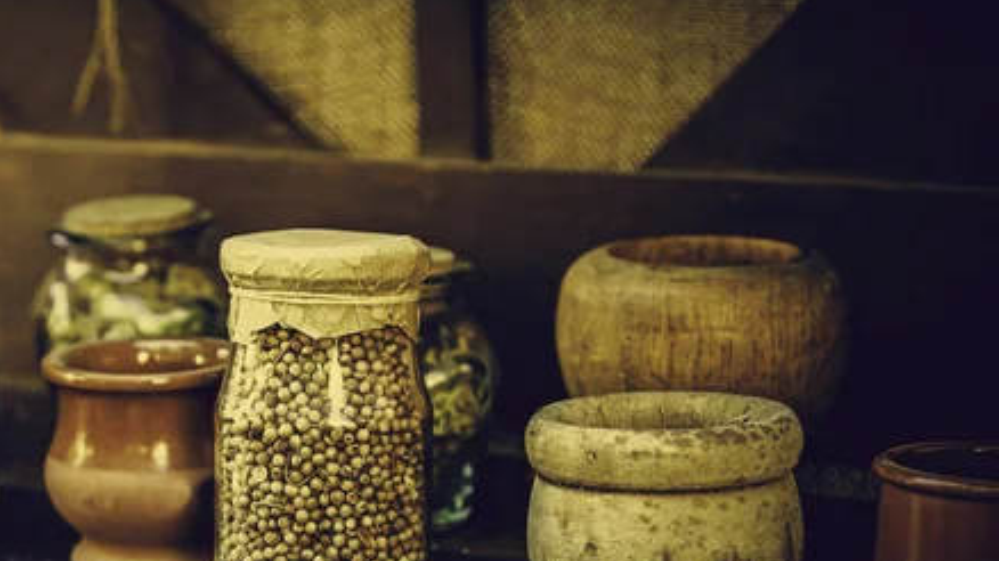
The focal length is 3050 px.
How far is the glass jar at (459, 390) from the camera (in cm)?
119.6
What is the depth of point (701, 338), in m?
1.108
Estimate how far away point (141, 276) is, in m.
1.264
